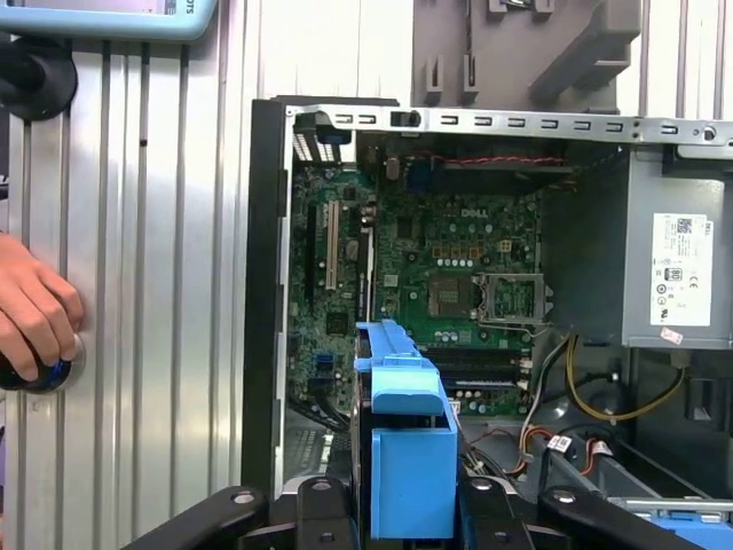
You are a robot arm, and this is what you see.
Estimate the camera's range to the blue bracket @ (408, 458). Roughly is fine. Spell it out.
Eleven centimetres
Is the camera more than 29 centimetres away from the spot at (97, 350)? (Y/N)
Y
Am I right that the spot at (677, 132) is closer to the camera than the spot at (288, 406), or not? (Y/N)
Y
